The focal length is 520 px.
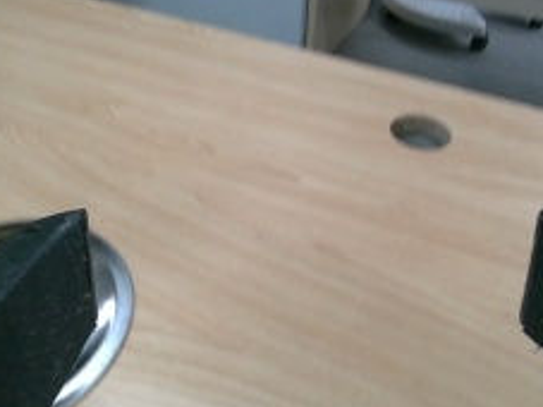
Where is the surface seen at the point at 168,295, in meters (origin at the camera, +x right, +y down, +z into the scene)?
(-0.059, 0.053, 0.300)

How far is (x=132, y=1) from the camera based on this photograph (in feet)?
5.805

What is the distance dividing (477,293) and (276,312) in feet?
0.392

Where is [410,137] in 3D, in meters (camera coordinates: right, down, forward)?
(0.112, -0.053, 0.423)

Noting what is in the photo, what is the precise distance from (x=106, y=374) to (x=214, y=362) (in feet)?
0.178

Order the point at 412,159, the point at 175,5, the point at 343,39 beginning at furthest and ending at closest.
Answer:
the point at 343,39 > the point at 175,5 > the point at 412,159

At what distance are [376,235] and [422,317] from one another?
65mm

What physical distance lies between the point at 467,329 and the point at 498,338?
0.017 meters

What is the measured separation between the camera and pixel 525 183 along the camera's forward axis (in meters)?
0.383

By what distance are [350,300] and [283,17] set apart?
1403 millimetres

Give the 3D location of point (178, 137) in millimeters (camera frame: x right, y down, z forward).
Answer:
(-74, -52, 414)

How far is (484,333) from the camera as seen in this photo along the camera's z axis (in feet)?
0.943

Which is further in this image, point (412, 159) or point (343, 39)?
point (343, 39)

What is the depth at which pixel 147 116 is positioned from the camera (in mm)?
436

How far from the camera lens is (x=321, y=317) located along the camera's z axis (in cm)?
29.1

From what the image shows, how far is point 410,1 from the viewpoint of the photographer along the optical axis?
184.5 centimetres

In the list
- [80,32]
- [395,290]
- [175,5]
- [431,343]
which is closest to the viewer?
[431,343]

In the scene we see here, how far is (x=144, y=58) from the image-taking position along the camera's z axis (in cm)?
50.7

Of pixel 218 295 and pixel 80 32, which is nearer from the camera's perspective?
pixel 218 295

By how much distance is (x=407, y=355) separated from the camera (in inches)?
10.85

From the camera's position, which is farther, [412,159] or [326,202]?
[412,159]

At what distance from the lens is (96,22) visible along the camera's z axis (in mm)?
564

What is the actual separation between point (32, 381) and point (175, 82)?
42.9cm
